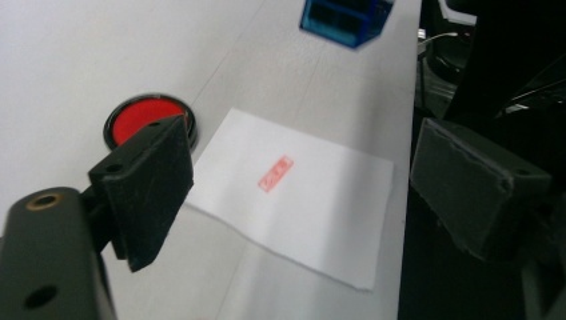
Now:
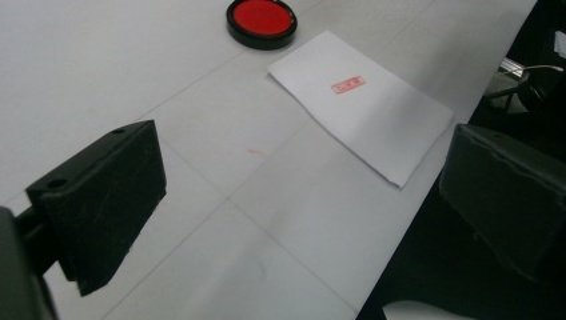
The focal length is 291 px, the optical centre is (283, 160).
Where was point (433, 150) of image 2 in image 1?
[388, 220]
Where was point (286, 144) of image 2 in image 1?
[229, 293]
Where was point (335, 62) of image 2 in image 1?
[253, 148]
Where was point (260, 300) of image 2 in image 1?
out of view
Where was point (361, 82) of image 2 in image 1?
[288, 163]
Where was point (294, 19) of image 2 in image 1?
[188, 110]
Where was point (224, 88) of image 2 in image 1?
hidden
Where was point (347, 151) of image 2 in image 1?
[301, 267]
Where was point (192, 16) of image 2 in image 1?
[60, 150]
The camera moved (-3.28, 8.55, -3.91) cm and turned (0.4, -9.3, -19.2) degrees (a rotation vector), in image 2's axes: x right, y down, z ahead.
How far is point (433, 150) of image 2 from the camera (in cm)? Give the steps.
Match in image 1: (388, 220)
Lens distortion: small
Without the rotation = (388, 220) rotated by (-0.4, 9.3, 19.2) degrees = (416, 268)
Shift in y = 268 − 150 = 118 px
Pixels from centre = 268 − 160 = 108 px
Depth = (focal length × move down − pixels from centre × move ahead) / shift = (291 × 8.55 − 108 × (-3.91)) / 118 = (2488.05 − (-422.28)) / 118 = 2910.33 / 118 = 24.7 cm
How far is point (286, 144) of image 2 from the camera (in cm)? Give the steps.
Match in image 1: (229, 293)
Lens distortion: small
Without the rotation = (229, 293) rotated by (-0.4, 9.3, 19.2) degrees = (236, 275)
Shift in y = 275 − 144 = 131 px
Pixels from centre = 275 − 160 = 115 px
Depth = (focal length × move down − pixels from centre × move ahead) / shift = (291 × 8.55 − 115 × (-3.91)) / 131 = (2488.05 − (-449.65)) / 131 = 2937.7 / 131 = 22.4 cm
